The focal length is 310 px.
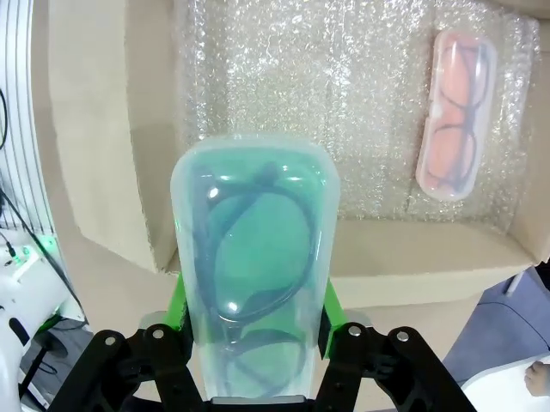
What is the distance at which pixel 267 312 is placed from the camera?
112mm

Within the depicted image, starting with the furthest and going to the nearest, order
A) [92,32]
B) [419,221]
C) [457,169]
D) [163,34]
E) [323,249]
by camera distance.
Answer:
[419,221] → [457,169] → [163,34] → [92,32] → [323,249]

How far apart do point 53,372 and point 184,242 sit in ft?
10.029

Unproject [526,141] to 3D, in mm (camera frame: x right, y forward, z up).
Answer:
(252, 235, 71)

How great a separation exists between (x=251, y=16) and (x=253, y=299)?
22.4 centimetres

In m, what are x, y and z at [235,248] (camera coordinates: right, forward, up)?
(-0.014, 0.104, -0.012)

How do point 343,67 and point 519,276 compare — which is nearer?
point 343,67

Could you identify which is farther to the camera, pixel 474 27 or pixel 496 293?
pixel 496 293

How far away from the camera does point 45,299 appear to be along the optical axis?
0.506 metres

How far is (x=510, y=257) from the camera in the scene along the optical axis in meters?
0.241

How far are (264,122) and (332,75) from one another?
71 mm

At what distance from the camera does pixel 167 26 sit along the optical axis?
191 mm

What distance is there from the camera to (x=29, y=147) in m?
0.432

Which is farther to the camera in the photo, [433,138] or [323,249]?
[433,138]

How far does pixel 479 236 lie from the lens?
0.270 metres

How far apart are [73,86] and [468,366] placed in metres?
2.647

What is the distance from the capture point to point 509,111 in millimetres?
230

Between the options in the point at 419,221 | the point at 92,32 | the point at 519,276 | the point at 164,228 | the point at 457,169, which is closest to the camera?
the point at 92,32

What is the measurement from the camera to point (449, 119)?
239mm

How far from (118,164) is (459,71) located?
0.929 ft

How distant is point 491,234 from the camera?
0.888ft

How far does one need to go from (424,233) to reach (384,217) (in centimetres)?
4.5

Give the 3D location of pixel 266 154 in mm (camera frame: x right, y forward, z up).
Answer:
(-3, 96, 18)
